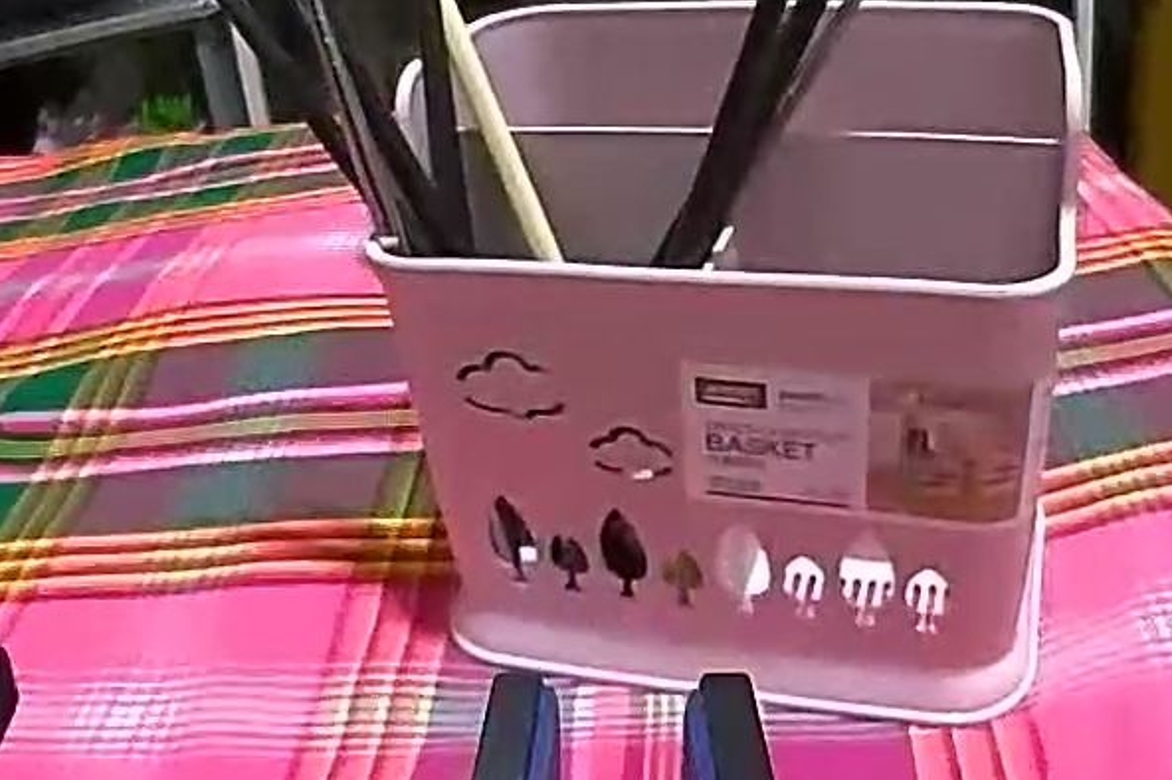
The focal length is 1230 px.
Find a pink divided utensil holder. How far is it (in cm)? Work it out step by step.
Location: (777, 460)
Endpoints: (396, 332), (1052, 368)
Apparent size = sqrt((1052 - 396)^2 + (368 - 332)^2) = 657 px
Real size ≈ 13.6 cm
Depth = focal length * real size / apparent size = 1230 * 13.6 / 657 = 25.5 cm
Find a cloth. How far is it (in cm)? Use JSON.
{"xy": [96, 406], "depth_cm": 43.0}
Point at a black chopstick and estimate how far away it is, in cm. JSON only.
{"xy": [436, 84], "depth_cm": 27.5}
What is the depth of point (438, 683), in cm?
29.5
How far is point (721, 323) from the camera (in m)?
0.23
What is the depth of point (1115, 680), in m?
0.26
